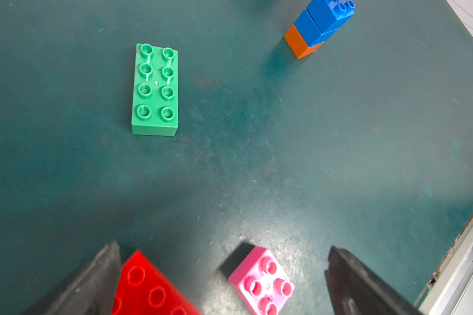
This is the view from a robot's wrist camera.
After a horizontal flip of the picture, which one should I tell a viewer is the leftmost, the long green brick at [154, 91] or the pink brick at [261, 285]?
[1] the pink brick [2] the long green brick
Answer: 1
Would it be a mistake to describe the pink brick at [261, 285] as being to the left of the long red brick at [151, 300] in this photo?
[1] no [2] yes
Answer: 2
If a spotlight crossed the photo starting at the left edge, would it light the long red brick at [151, 300] after or before lighting the centre?
[1] after [2] before
Answer: 2
Cutting away the image from the top down, is the long red brick at [151, 300] gone before the long green brick at [154, 91]?
[1] yes [2] no
Answer: 2
Which half of the picture (left or right) would you mask so that the long green brick at [154, 91] disappears?
[1] left [2] right
Answer: 1
